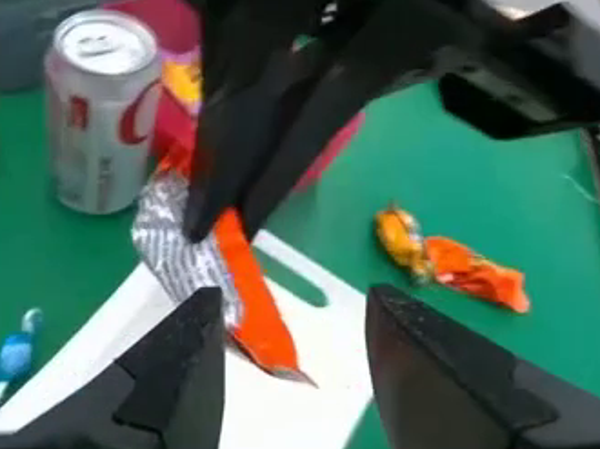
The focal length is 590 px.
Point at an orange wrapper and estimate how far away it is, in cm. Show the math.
Location: (466, 269)
Edge pixels: (426, 251), (528, 300)
Span in pixels = √((528 − 426)² + (300 − 251)²) = 113 px
True span ≈ 8.2 cm
Depth = focal length × true span ÷ span in pixels = 590 × 8.2 ÷ 113 = 42.8 cm
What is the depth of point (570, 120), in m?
0.17
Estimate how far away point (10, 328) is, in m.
0.34
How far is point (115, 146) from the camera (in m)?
0.35
